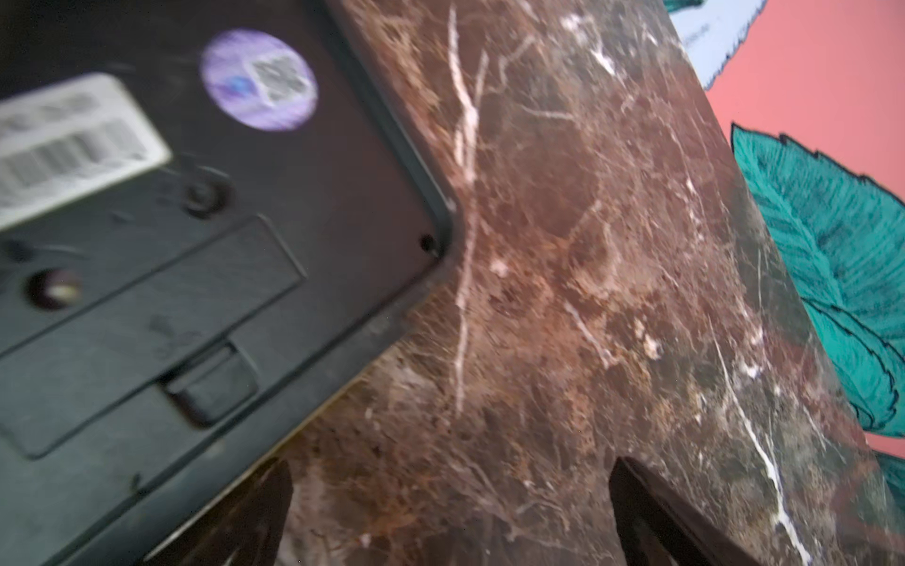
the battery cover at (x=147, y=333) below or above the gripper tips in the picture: above
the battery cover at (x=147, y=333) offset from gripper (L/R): 6.5 centimetres to the left
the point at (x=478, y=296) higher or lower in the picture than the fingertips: higher
